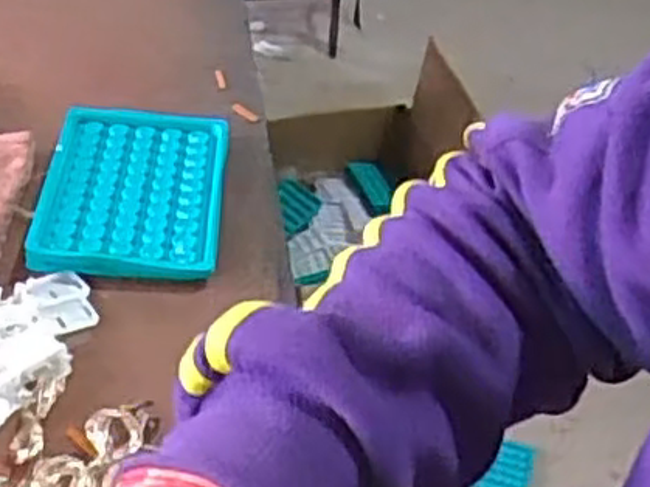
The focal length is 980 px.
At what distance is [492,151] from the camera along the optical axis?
375 millimetres

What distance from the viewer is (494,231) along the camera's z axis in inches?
14.27

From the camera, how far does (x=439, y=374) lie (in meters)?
0.328

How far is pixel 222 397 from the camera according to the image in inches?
12.38

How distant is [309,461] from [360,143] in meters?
1.369

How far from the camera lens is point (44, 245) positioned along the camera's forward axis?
481 millimetres

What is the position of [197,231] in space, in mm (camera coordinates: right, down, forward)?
(-67, -6, 509)

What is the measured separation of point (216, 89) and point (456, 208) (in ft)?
0.989

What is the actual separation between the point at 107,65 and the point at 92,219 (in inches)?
6.77

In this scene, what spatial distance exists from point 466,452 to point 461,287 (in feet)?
0.178

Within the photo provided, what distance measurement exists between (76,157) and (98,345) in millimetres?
136

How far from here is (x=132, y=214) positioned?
0.514m

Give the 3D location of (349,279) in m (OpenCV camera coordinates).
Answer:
(0.007, 0.012, 0.348)

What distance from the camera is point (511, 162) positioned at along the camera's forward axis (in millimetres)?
368

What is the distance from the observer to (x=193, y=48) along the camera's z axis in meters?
0.669

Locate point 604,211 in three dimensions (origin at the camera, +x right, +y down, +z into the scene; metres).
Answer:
(0.084, -0.011, 0.328)

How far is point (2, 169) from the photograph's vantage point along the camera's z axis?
0.535 meters
